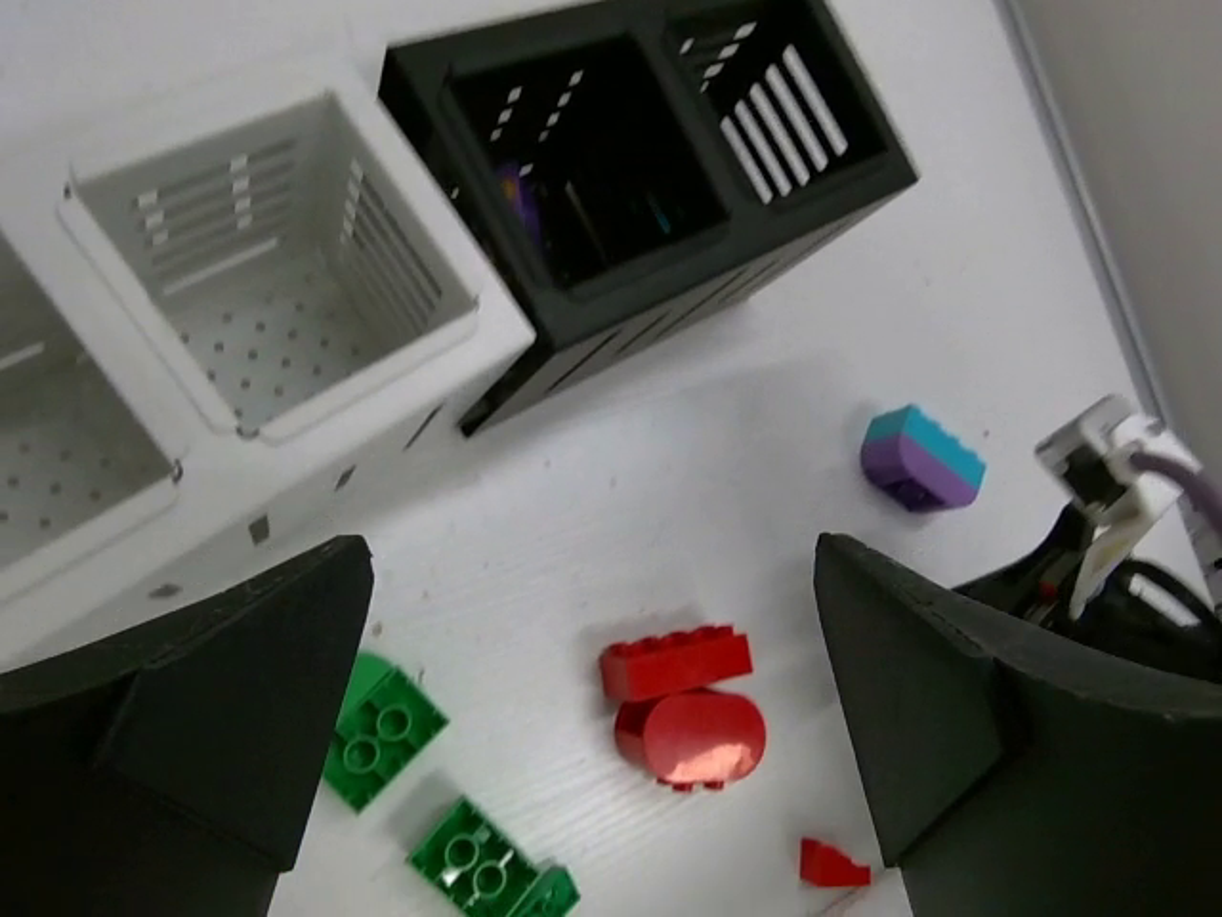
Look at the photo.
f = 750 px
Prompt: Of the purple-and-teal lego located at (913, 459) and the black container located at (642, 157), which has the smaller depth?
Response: black container

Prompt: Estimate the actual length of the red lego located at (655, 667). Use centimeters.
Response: 7.0

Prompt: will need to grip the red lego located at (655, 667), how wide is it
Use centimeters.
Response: 2.4

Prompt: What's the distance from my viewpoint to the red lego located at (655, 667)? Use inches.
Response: 12.9

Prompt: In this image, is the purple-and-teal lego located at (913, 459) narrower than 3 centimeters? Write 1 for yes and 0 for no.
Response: 0

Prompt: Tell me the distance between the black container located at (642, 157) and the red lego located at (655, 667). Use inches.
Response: 8.3

